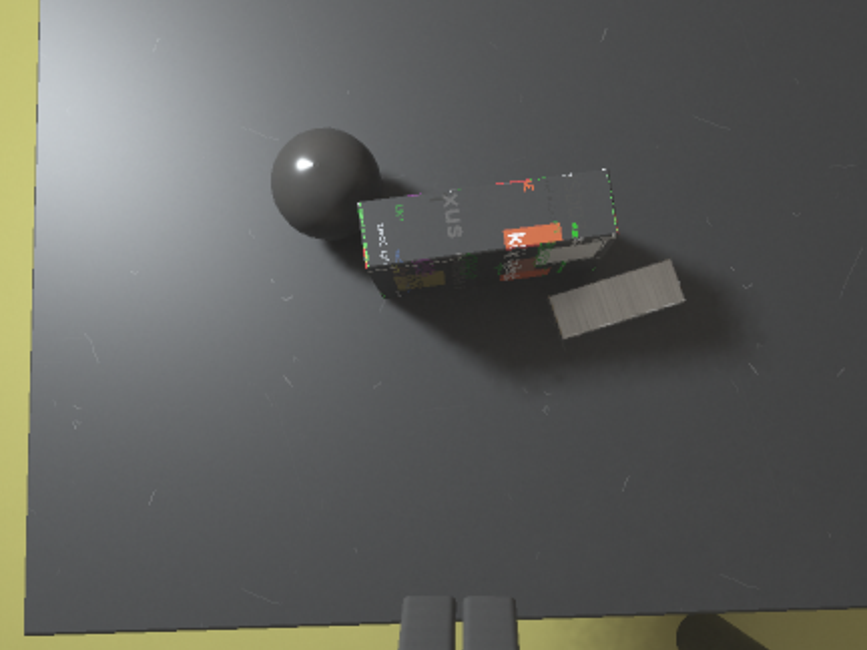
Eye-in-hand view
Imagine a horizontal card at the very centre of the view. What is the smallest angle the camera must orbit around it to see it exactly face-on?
10°.
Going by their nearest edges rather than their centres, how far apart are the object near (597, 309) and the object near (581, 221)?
0.8 centimeters.
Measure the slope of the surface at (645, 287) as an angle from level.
0°.
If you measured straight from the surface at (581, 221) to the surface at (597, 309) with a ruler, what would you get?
7.1 centimeters.
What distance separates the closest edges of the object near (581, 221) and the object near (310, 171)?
0.4 centimeters.
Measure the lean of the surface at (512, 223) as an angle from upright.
90°.
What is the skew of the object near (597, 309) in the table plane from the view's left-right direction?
17°.
